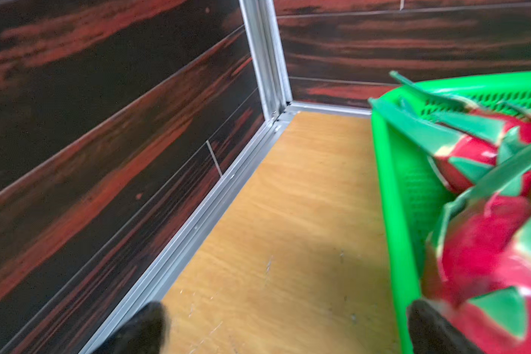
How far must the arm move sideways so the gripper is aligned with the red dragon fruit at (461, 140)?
16.5 cm right

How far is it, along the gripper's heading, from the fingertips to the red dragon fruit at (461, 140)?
15.5 cm

